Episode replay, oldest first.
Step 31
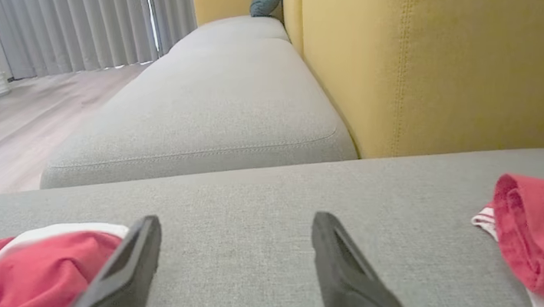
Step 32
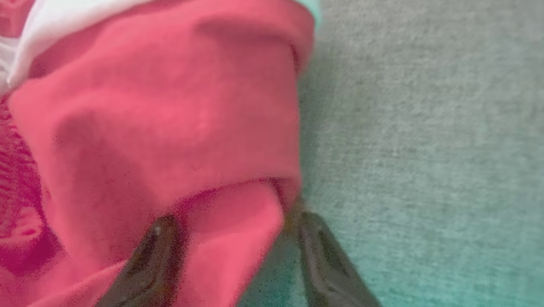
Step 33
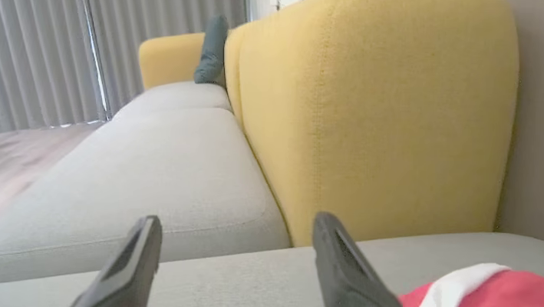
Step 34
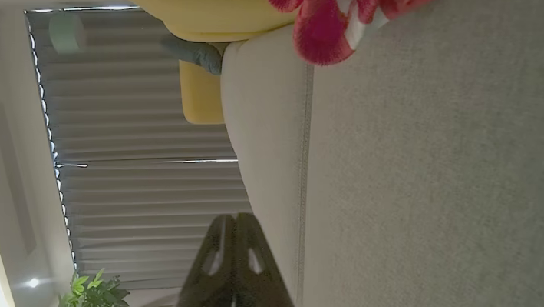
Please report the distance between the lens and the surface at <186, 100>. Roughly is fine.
2901 millimetres
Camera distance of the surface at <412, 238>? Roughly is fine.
206 millimetres
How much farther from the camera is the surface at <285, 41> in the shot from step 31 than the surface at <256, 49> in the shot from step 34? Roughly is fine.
441 millimetres
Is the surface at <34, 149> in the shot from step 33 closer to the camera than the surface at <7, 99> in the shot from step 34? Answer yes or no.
yes
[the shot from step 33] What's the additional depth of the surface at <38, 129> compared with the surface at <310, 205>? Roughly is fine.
2955 millimetres
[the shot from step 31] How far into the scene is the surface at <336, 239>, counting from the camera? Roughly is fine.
96 millimetres
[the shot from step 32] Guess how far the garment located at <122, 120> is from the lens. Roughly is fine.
88 millimetres
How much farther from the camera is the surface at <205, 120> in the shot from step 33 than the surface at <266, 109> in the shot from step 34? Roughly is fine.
476 millimetres
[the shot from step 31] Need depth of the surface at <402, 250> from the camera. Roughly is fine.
269 millimetres
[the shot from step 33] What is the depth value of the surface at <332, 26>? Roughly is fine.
515 millimetres
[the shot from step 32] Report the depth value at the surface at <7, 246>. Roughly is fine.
96 millimetres
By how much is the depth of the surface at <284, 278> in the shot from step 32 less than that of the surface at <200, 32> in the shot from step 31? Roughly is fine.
2030 millimetres
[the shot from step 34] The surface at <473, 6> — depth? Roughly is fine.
167 millimetres
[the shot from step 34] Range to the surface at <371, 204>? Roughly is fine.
251 millimetres
